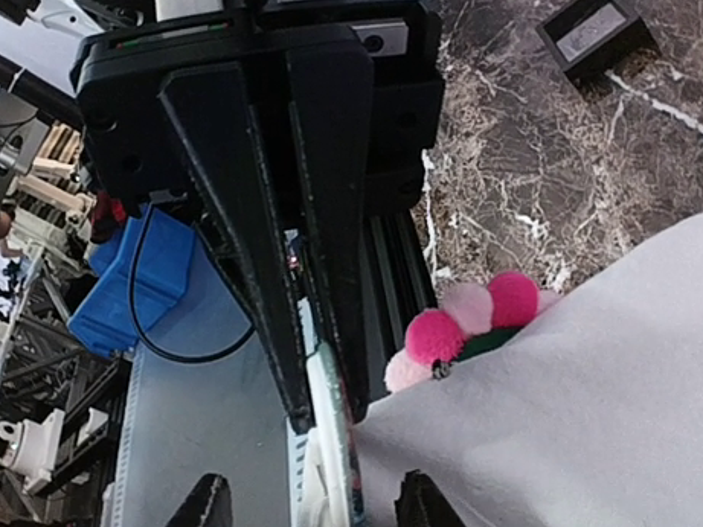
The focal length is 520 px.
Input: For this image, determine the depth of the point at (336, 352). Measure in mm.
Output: 97mm.
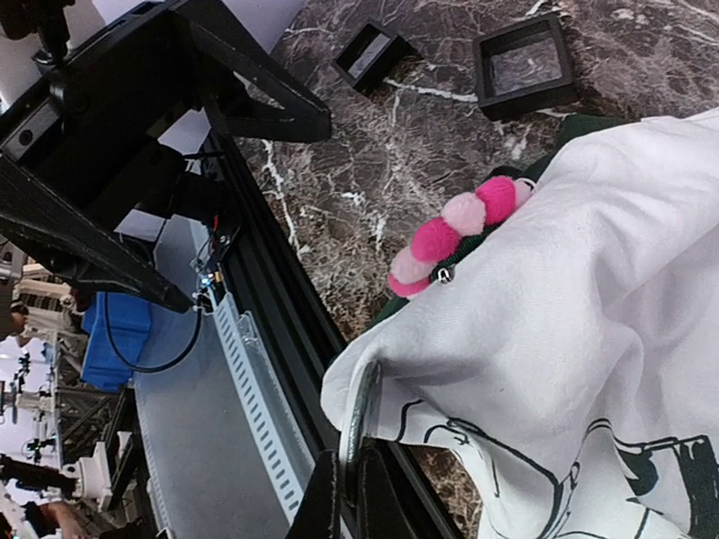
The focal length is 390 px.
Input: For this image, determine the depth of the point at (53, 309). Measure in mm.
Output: 1153mm.
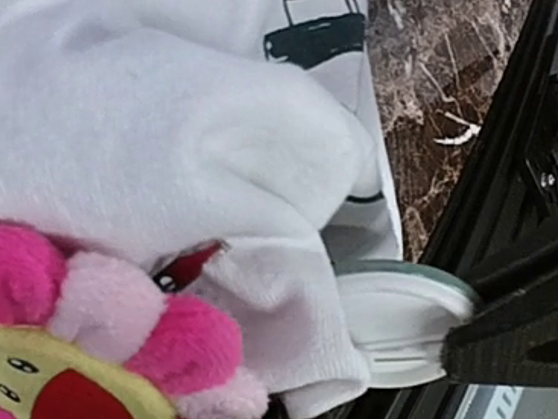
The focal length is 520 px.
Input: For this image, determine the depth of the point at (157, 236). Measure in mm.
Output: 79mm.
